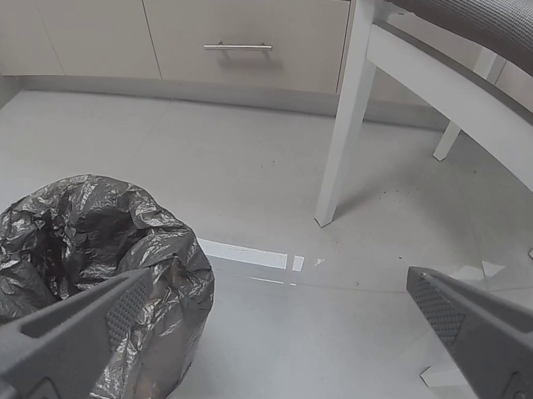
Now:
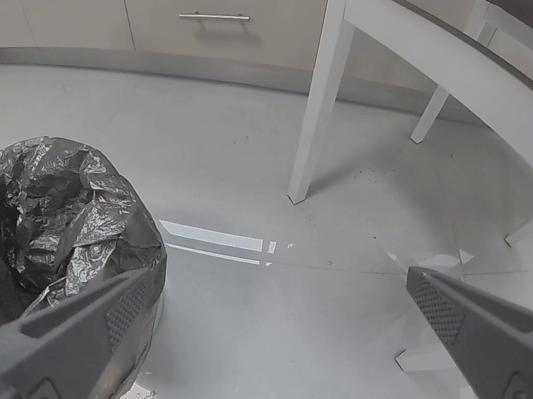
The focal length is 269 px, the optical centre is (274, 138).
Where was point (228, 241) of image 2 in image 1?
[258, 263]
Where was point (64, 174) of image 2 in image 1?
[113, 213]
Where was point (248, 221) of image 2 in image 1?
[277, 243]
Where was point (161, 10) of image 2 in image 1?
[186, 41]
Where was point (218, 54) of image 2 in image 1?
[243, 81]
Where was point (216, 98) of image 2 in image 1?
[241, 122]
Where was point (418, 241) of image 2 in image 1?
[443, 259]
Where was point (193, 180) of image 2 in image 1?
[223, 204]
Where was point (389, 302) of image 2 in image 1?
[414, 319]
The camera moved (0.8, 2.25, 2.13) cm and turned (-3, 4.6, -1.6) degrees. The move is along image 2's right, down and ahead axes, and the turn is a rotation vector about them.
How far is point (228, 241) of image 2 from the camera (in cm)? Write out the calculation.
In image 1: (258, 263)
Lens distortion: too large to triangulate
Depth by eye ≈ 43.7 cm
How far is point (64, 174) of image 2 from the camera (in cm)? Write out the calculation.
In image 1: (113, 213)
Lens distortion: too large to triangulate
Depth by eye ≈ 21.2 cm
